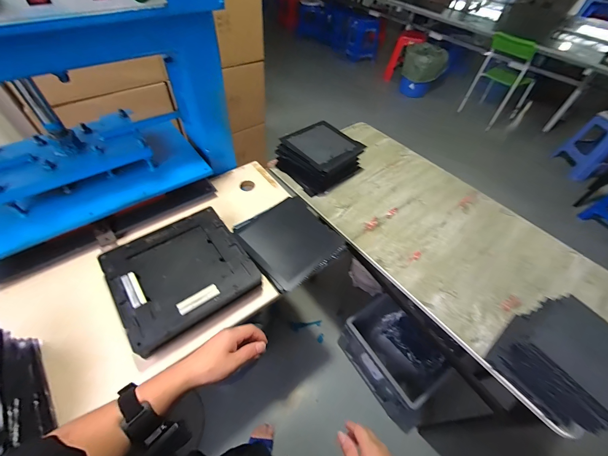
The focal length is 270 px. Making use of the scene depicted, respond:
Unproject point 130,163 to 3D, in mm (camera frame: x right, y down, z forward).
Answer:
(-468, -174, 740)

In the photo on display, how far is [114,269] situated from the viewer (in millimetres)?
624

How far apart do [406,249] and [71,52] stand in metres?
0.92

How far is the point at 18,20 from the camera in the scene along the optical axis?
1.347 ft

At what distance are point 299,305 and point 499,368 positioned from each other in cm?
90.0

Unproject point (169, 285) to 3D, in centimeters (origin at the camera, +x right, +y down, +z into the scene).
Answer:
(-30.5, 13.0, 62.3)

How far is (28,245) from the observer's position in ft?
2.02

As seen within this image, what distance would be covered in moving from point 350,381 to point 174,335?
924 mm

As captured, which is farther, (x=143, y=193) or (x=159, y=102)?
(x=159, y=102)

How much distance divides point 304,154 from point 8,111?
1.18 m

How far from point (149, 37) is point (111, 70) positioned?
0.79 m

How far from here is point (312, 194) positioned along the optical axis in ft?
3.23

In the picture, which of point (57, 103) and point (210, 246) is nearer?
point (210, 246)

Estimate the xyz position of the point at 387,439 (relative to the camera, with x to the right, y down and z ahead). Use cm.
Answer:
(32.9, 83.7, 108.6)

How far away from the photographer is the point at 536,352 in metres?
0.58

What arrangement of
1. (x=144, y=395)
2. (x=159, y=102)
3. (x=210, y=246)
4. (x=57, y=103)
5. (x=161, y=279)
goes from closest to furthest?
(x=144, y=395)
(x=161, y=279)
(x=210, y=246)
(x=57, y=103)
(x=159, y=102)

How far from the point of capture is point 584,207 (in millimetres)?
2020

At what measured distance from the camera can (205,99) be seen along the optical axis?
74.6 centimetres

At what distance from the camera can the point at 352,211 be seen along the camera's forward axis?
95.2 centimetres

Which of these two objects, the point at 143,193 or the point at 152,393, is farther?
the point at 143,193

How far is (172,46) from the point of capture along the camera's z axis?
0.63 metres

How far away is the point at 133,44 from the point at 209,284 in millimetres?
535

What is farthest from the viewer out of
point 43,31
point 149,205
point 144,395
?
point 149,205
